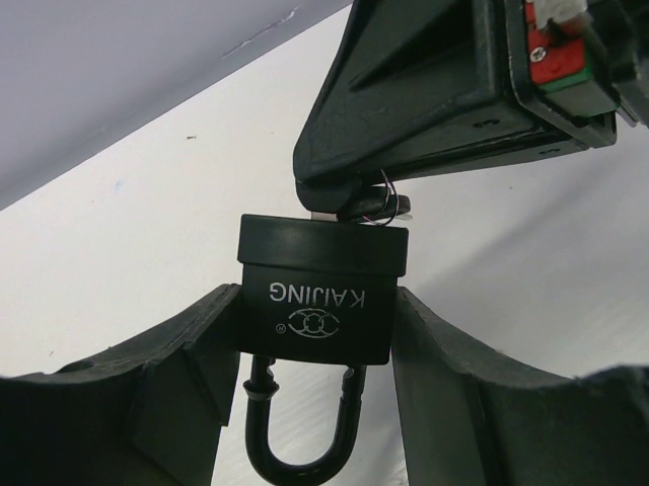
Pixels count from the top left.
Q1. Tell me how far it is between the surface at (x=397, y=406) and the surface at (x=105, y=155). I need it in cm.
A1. 40.7

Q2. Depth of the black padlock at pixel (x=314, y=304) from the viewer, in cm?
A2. 13.0

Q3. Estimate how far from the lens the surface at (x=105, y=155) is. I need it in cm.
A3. 43.6

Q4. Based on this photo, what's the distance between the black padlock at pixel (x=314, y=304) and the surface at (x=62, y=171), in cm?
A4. 46.1

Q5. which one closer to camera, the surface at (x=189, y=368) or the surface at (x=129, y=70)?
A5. surface at (x=189, y=368)

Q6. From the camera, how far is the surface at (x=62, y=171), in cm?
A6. 45.8

